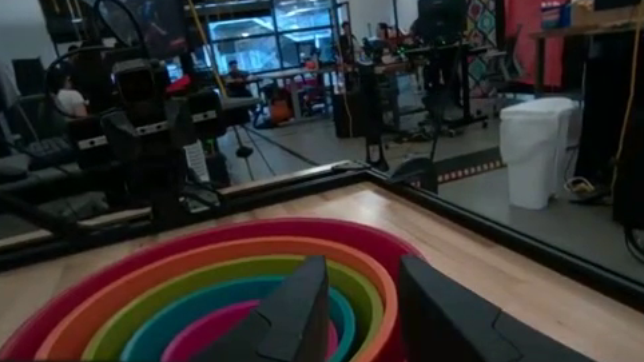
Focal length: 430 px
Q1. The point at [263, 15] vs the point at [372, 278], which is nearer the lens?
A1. the point at [372, 278]

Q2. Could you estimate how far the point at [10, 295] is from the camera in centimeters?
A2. about 56.6 cm

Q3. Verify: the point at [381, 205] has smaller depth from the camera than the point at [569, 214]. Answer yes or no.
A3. yes

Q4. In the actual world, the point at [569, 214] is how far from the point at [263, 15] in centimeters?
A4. about 454.0 cm

